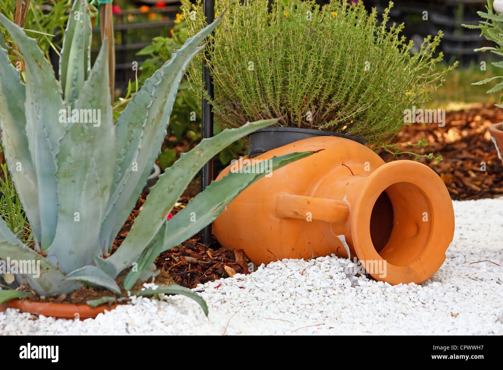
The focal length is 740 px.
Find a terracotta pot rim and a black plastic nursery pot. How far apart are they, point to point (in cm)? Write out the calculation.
Terracotta pot rim: at (437, 225), depth ≈ 133.7 cm
Black plastic nursery pot: at (286, 138), depth ≈ 141.3 cm
Difference in the image plane ≈ 31.8 cm
Depth difference = 141.3 − 133.7 = 7.6 cm
Straight-line distance = √(difference in the image plane² + depth difference²) = √(31.8² + 7.6²) = 32.7 cm
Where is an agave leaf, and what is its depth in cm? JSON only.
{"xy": [146, 132], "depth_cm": 107.6}
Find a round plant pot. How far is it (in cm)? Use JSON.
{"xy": [341, 210], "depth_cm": 125.8}
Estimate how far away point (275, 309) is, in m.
1.17
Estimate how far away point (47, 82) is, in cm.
101.9
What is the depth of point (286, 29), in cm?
139.0
